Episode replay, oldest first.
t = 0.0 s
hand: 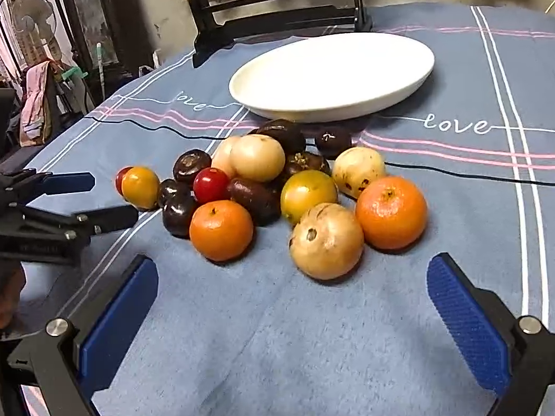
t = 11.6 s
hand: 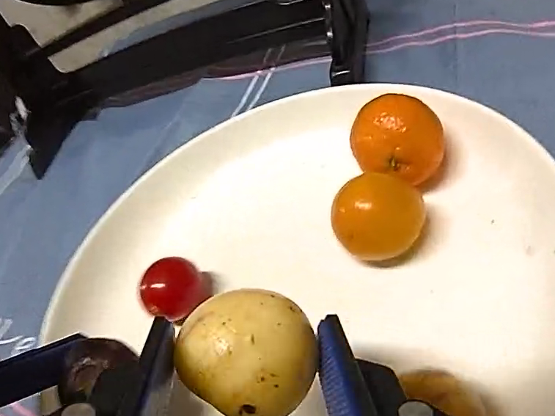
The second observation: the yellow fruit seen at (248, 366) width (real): 0.037 m.
